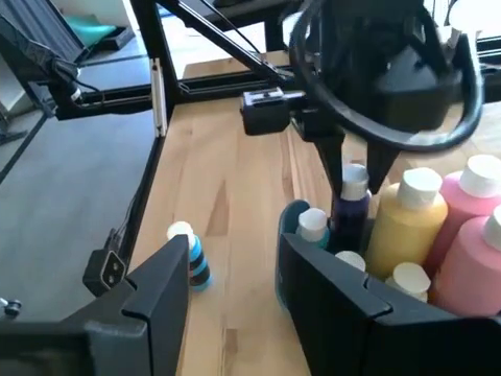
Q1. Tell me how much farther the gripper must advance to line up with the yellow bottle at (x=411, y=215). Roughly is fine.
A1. 15 centimeters

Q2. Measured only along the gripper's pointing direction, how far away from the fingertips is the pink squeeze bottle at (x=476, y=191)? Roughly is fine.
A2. 15 centimeters

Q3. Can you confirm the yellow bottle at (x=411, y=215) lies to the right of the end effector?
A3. yes

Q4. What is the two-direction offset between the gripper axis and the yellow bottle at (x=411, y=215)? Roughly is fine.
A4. right: 15 centimeters and down: 6 centimeters

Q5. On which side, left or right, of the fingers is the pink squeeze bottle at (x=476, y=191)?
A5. right

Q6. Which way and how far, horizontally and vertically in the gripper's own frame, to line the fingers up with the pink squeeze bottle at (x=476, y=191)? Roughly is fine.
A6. right: 20 centimeters and down: 4 centimeters

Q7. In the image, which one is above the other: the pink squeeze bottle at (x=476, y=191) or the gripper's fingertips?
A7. the pink squeeze bottle at (x=476, y=191)

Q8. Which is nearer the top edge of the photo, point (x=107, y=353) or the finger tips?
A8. the finger tips

